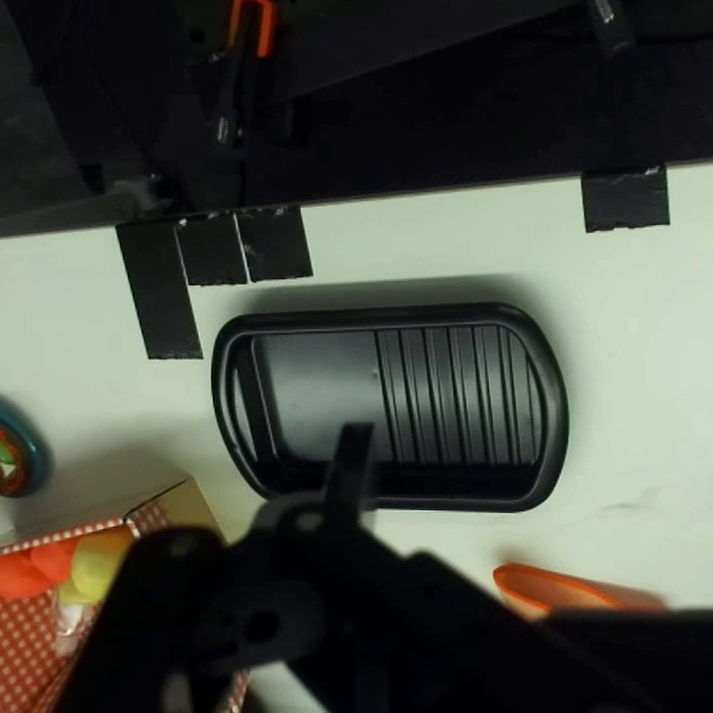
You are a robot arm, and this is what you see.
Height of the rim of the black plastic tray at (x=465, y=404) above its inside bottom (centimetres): 2.7 centimetres
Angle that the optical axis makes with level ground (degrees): 61°
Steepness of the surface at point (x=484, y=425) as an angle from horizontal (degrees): 3°
